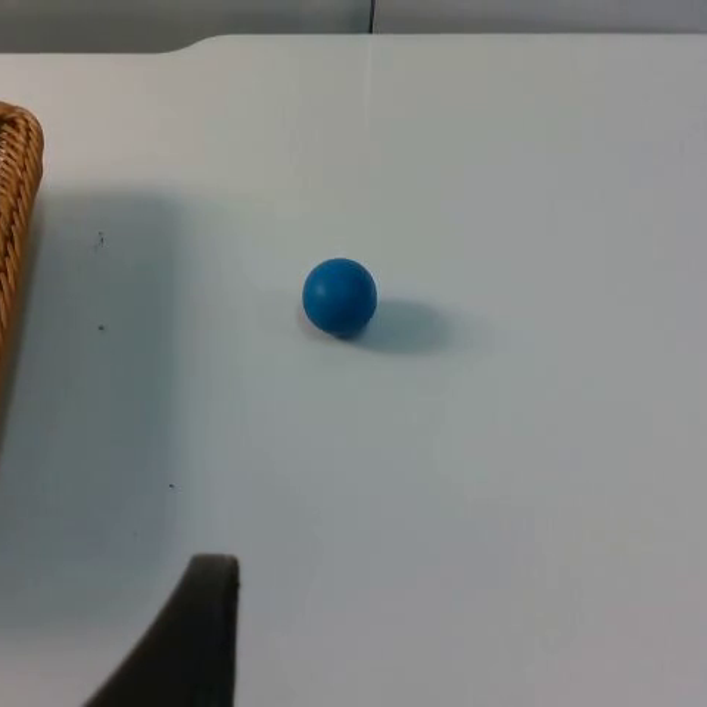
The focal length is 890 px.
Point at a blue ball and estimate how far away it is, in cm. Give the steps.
Position in the image: (338, 295)
Endpoints: (322, 330), (357, 261)
Apparent size = √((357 − 322)² + (330 − 261)²) = 77 px
Real size ≈ 4.3 cm
Depth = focal length × real size / apparent size = 890 × 4.3 / 77 = 49.7 cm
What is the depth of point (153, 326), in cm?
52.7
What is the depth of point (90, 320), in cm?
53.1
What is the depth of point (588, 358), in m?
0.510
